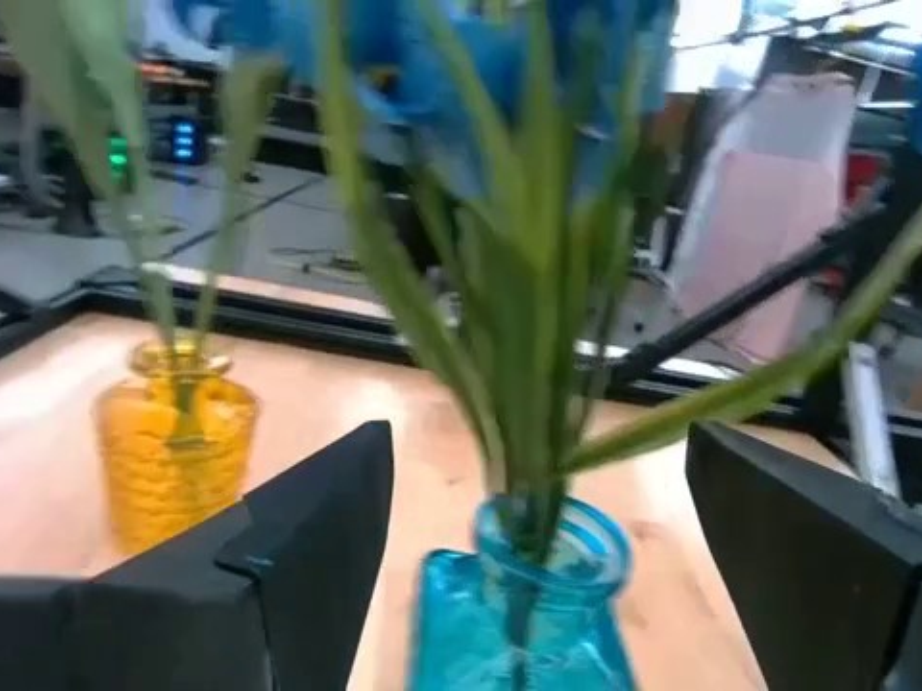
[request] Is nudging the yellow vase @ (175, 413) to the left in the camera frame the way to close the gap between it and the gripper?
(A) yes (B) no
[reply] (B)
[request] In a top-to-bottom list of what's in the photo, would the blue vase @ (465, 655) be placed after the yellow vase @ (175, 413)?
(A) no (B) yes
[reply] (B)
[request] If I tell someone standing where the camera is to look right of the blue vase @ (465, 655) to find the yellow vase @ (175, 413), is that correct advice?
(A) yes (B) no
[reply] (B)
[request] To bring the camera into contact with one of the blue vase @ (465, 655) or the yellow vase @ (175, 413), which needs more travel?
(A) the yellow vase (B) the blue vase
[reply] (A)
